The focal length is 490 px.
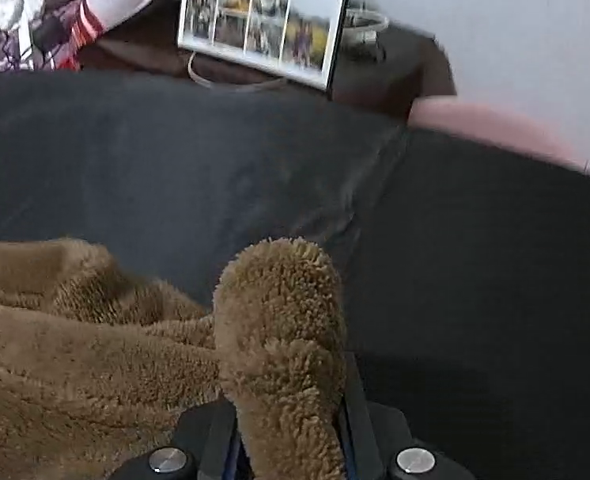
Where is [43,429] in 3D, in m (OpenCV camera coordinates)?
(-0.067, 0.050, 0.111)

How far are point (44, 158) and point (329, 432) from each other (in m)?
0.240

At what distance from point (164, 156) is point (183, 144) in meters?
0.013

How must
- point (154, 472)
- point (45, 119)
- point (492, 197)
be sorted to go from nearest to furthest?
point (154, 472)
point (492, 197)
point (45, 119)

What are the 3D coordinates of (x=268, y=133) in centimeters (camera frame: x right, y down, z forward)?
(-1.4, -5.6, 25.6)

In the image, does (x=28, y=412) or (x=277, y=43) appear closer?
(x=28, y=412)

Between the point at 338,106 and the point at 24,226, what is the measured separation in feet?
0.597

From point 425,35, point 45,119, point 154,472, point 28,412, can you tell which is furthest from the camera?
point 425,35

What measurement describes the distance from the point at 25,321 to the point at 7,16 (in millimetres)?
1200

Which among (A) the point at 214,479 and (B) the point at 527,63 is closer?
(A) the point at 214,479

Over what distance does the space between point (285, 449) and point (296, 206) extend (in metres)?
0.147

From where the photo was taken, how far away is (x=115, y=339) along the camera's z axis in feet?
0.433

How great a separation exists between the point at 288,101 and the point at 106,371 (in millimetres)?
197

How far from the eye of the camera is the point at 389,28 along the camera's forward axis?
751 millimetres

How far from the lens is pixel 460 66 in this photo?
2.492ft

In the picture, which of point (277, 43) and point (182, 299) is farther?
point (277, 43)

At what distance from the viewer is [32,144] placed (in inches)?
10.39

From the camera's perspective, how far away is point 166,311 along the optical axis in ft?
0.526

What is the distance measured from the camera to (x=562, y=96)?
0.659 metres

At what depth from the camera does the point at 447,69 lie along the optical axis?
2.554ft

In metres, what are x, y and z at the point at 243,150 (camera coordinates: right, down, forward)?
(-0.026, -0.045, 0.246)

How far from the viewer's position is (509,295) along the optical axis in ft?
0.597

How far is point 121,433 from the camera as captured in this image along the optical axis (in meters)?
0.116
